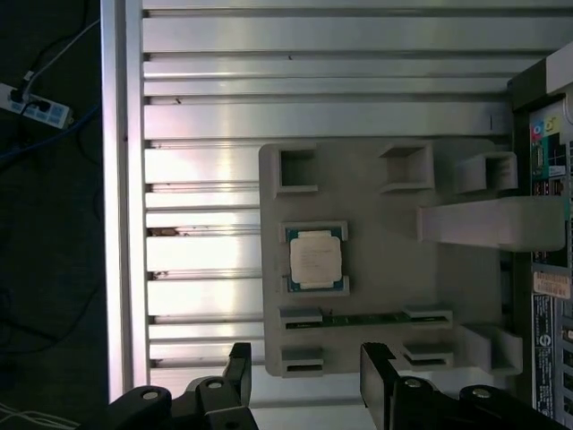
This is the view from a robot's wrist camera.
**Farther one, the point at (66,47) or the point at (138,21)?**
the point at (66,47)

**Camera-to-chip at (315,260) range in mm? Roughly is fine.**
approximately 301 mm

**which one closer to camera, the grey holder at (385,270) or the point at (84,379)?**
the grey holder at (385,270)

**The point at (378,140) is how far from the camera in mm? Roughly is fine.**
approximately 324 mm

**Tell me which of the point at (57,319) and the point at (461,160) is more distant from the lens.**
the point at (57,319)

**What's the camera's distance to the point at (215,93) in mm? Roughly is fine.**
approximately 321 mm

